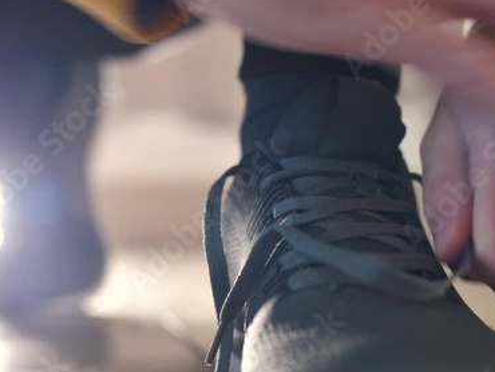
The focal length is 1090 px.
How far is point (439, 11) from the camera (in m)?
0.447
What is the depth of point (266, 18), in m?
0.436
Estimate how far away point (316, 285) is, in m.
0.458
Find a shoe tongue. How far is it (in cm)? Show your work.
Pixel: (341, 122)
Opposite edges: (278, 126), (400, 118)
Apparent size = sqrt((400 - 278)^2 + (126 - 118)^2) = 122 px
Real size ≈ 5.8 cm
Distance = focal length * real size / apparent size = 1090 * 5.8 / 122 = 51.8 cm
